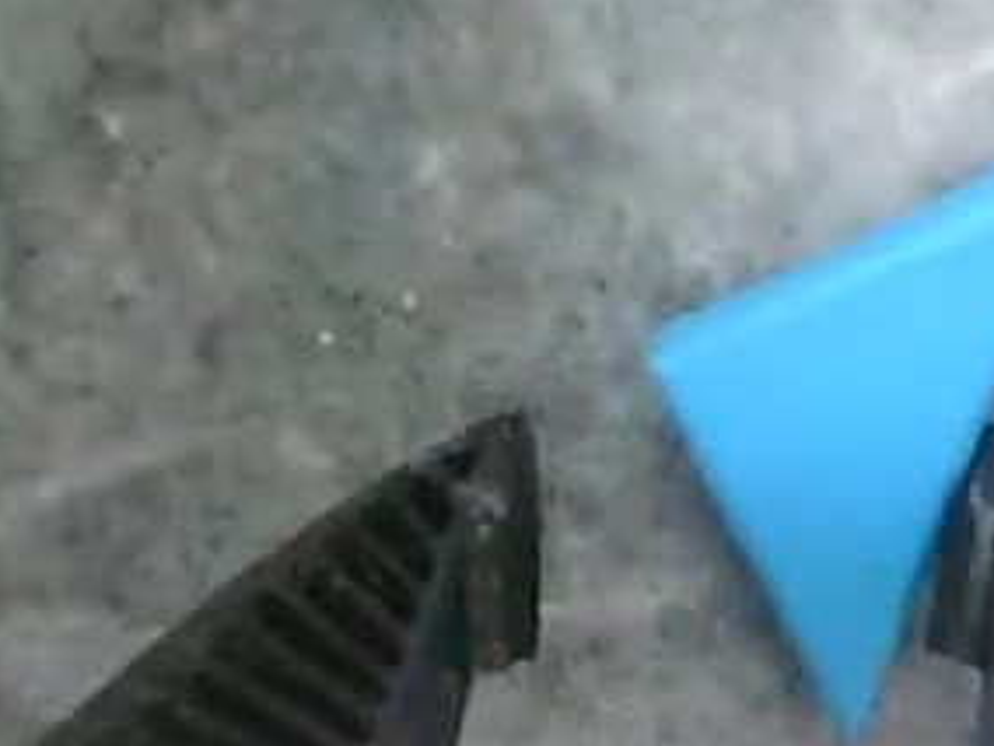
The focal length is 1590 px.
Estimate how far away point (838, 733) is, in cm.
13.1
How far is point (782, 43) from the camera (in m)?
0.123
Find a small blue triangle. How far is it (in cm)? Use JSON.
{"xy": [831, 394], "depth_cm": 12.3}
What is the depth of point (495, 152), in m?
0.125
